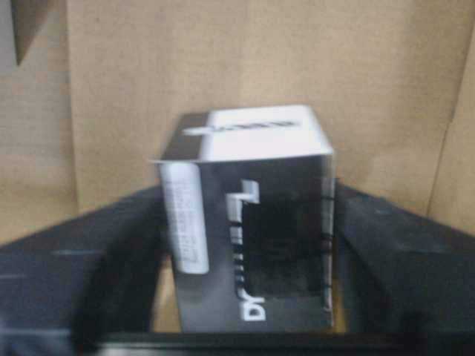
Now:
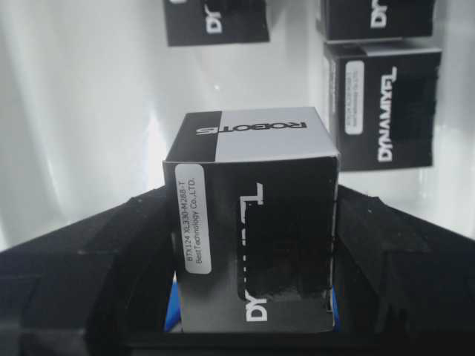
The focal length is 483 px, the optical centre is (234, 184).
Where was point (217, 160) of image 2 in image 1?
moved
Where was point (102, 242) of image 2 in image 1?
on the gripper
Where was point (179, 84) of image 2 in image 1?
out of view
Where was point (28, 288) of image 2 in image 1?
on the gripper
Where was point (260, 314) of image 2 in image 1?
moved
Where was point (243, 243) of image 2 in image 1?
moved
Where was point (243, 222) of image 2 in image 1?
moved
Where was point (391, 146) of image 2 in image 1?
out of view
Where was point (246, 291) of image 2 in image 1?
moved
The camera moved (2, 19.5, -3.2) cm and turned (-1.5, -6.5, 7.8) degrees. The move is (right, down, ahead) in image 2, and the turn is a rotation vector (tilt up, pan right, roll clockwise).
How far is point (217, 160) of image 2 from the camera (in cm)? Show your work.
Same point in image 1: it moved, so can't triangulate
Estimated depth ≈ 12.6 cm
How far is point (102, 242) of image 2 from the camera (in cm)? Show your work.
Same point in image 1: it moves with the camera, so can't triangulate
Estimated depth ≈ 9.8 cm
